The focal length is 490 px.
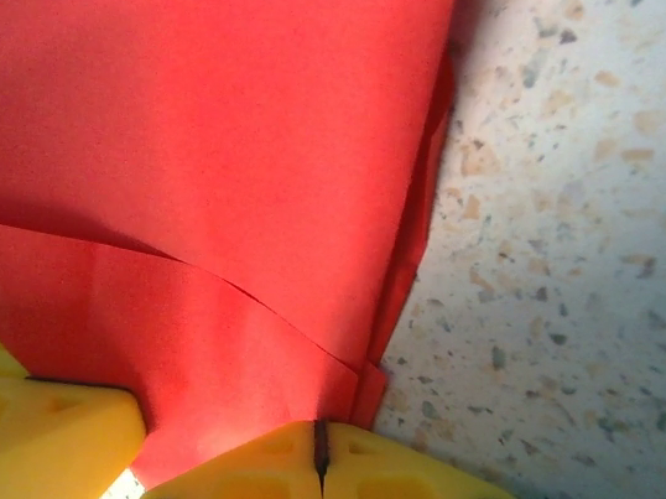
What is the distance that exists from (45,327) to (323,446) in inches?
2.37

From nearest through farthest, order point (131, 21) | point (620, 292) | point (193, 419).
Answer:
point (620, 292) → point (131, 21) → point (193, 419)

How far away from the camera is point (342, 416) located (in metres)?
0.085

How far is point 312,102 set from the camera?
0.070 m

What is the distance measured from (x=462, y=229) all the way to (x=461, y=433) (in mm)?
31

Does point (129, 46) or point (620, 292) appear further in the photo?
point (129, 46)

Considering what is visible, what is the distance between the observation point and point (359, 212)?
0.234 feet

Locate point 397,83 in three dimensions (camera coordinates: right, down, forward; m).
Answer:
(0.008, -0.021, 0.063)

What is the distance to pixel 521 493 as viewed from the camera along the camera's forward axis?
68mm

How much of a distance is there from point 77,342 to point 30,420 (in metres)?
0.017

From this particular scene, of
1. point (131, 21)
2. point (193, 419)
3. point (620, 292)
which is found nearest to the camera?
point (620, 292)

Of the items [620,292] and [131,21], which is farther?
[131,21]

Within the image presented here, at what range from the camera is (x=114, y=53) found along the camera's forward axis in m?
0.078

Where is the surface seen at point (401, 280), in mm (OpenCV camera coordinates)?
(10, 5, 74)

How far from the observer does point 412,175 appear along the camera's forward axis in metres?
0.069

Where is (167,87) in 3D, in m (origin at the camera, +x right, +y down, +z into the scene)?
(-0.027, -0.026, 0.079)

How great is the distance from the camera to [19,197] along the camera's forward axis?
8.7 cm

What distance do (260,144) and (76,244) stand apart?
0.137ft

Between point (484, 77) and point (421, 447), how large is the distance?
0.057 metres

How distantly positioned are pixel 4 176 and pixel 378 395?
3.04 inches

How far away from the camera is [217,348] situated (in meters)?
0.096

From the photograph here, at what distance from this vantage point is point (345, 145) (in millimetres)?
69
